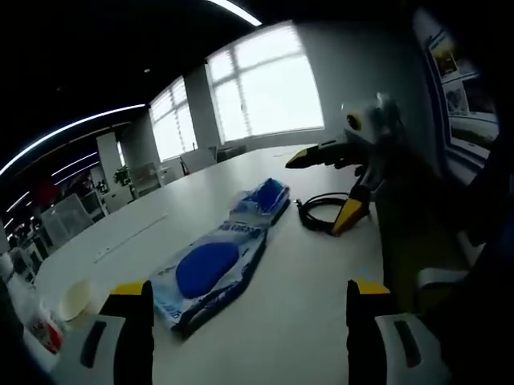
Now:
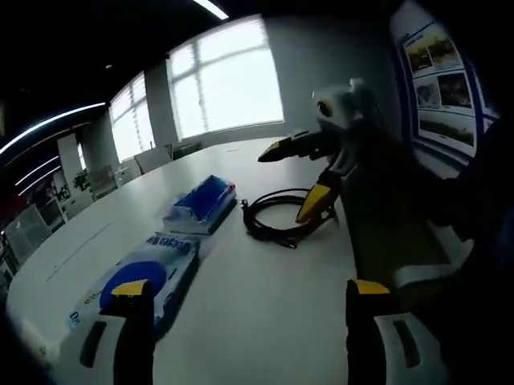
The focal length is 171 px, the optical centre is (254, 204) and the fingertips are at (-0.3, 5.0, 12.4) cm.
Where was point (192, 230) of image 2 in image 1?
[256, 221]
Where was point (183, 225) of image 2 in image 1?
[249, 217]
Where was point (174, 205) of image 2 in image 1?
[242, 200]
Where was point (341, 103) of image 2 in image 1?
[370, 117]
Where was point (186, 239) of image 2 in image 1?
[256, 226]
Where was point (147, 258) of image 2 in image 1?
[222, 240]
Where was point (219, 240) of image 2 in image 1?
[280, 229]
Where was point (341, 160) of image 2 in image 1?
[370, 174]
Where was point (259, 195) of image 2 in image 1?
[310, 196]
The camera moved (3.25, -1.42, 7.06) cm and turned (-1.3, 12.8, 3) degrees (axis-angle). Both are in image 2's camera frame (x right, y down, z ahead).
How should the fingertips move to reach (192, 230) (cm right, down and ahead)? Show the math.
In image 1: (256, 221)
Lens distortion: too large to triangulate
Depth by eye ~ 26.4 cm
Right of the camera ~ -10.1 cm
Down from the camera ~ 4.3 cm
From the fingertips = (right, down, depth) - fingertips = (-10.1, 4.3, 26.4) - (-0.3, 5.0, 12.4) = (-9.8, -0.7, 14.0) cm
Between the fingers? no
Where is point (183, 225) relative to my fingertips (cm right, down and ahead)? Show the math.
In image 1: (249, 217)
Lens distortion: too large to triangulate
Depth by eye ~ 26.6 cm
Right of the camera ~ -11.8 cm
Down from the camera ~ 3.6 cm
From the fingertips = (right, down, depth) - fingertips = (-11.8, 3.6, 26.6) - (-0.3, 5.0, 12.4) = (-11.5, -1.4, 14.2) cm
Between the fingers? no
